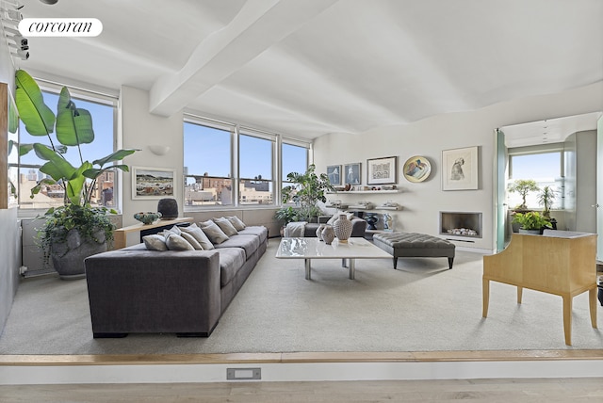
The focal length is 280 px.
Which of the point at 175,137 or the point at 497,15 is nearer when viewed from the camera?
the point at 497,15

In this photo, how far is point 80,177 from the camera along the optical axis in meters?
3.54

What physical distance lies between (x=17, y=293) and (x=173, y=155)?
291 centimetres

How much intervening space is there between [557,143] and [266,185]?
19.9 ft

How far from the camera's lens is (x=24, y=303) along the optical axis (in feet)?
8.89

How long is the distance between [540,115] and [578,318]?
3.64m

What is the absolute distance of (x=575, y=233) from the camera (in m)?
2.11

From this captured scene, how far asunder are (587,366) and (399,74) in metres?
3.54

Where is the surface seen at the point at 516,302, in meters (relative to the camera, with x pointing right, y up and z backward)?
(2.06, -0.97, -2.65)

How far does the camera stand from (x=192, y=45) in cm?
329

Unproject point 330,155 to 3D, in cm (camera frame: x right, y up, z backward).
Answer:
(79, 126, -764)

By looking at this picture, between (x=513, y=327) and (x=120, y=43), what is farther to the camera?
(x=120, y=43)

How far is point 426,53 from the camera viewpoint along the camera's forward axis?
3283 mm

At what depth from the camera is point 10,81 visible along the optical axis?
9.71 ft

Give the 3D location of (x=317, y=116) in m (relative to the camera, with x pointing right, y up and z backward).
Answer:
(0.33, 1.79, -5.84)

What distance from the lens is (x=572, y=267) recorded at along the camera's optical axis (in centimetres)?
191

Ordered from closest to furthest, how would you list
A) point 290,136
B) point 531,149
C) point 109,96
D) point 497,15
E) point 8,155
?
point 8,155 < point 497,15 < point 109,96 < point 531,149 < point 290,136

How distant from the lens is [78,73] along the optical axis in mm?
4039

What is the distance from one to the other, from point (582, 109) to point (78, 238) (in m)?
7.31

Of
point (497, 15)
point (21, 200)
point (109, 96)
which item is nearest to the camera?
point (497, 15)

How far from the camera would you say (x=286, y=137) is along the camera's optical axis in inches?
291

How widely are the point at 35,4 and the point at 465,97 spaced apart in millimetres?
5615

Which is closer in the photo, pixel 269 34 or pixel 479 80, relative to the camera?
pixel 269 34
